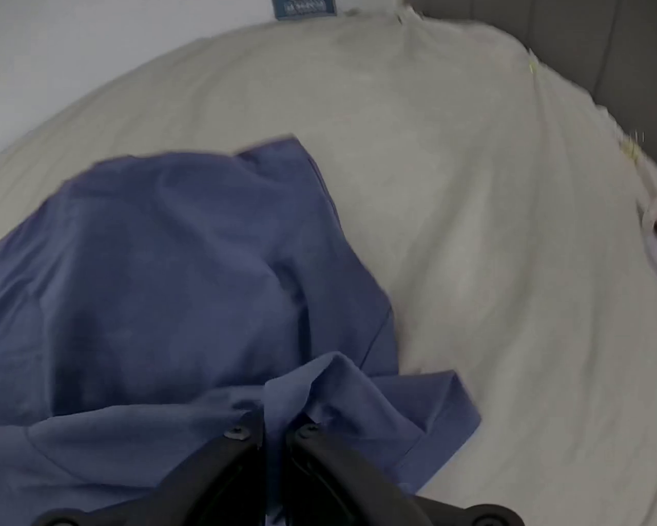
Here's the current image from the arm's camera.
Prompt: Need depth of the point at column 55, row 408 from the camera. (Unit: cm) Format: JSON
Response: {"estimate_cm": 9.8}

Prompt: how far is it the point at column 323, row 197 to the point at column 138, row 136
(Unit: cm) Format: JSON
Response: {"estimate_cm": 26.8}

Prompt: How far is the point at column 488, row 232 away from the point at column 240, row 400? (Unit: cm) Format: JSON
Response: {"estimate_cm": 16.8}

Prompt: The point at column 55, row 408 and the point at column 58, row 267: distance? (Unit: cm) Format: JSON
Response: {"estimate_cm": 9.4}

Prompt: What's nearer the camera in this picture, the point at column 240, row 400 or the point at column 323, row 197? Format: JSON
Response: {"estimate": "point at column 240, row 400"}

Prompt: In this picture, how far from the camera is the point at column 488, row 232? (Unit: cm) Format: JSON
Response: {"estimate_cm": 16.8}

Prompt: What is the depth value of the point at column 50, row 299? (Unit: cm) Format: JSON
Response: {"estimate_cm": 12.6}

Prompt: Depth to the point at column 138, row 136, please. (Unit: cm) Format: JSON
Response: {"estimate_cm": 27.8}

